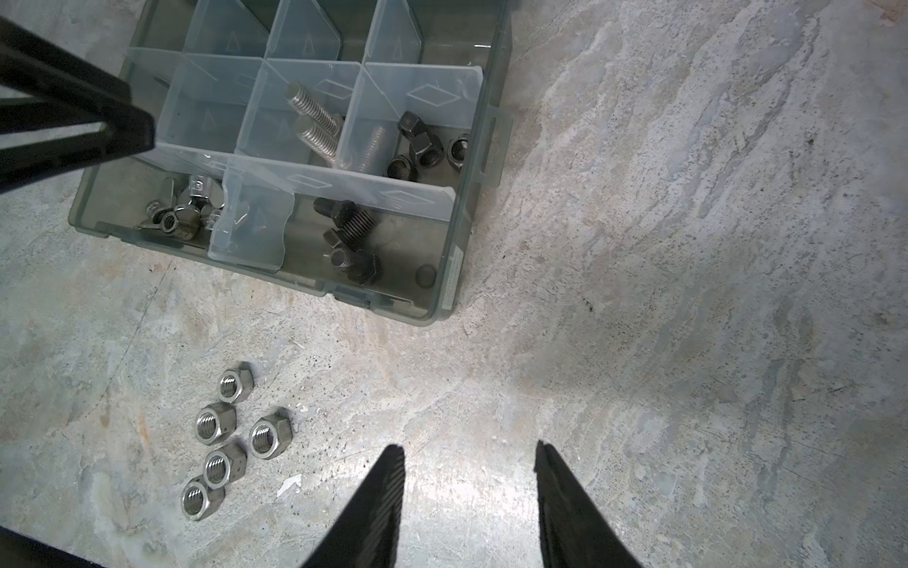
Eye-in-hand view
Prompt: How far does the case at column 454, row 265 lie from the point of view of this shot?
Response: about 181 mm

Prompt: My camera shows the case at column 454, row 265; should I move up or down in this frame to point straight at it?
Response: up

